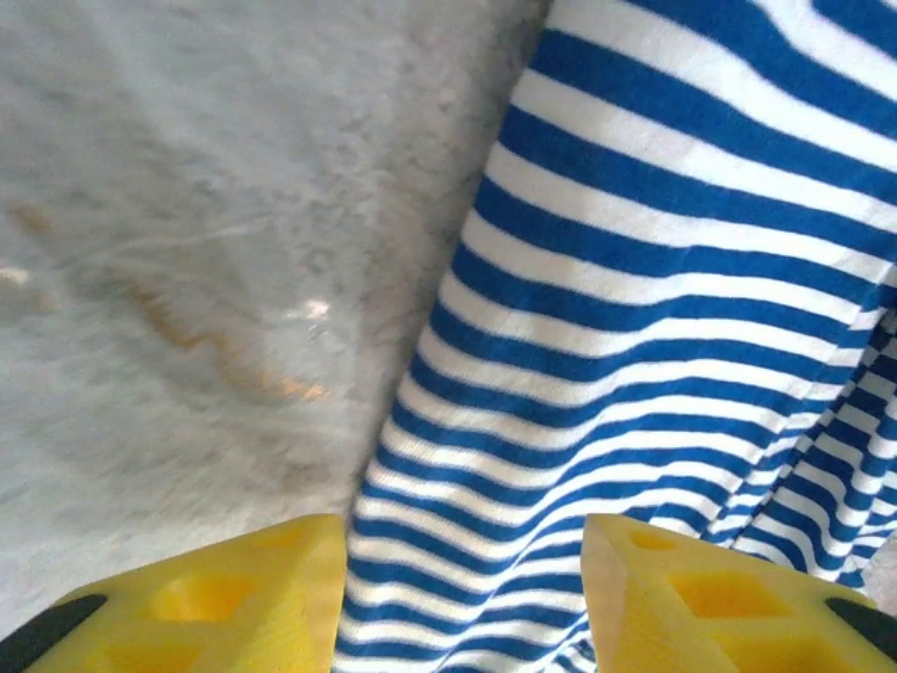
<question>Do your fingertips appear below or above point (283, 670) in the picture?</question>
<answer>above</answer>
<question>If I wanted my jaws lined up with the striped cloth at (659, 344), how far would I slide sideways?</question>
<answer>0.037 metres to the right</answer>
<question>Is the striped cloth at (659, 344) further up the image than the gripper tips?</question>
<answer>yes</answer>
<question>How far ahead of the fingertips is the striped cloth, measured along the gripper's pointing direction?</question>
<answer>approx. 0.025 metres</answer>
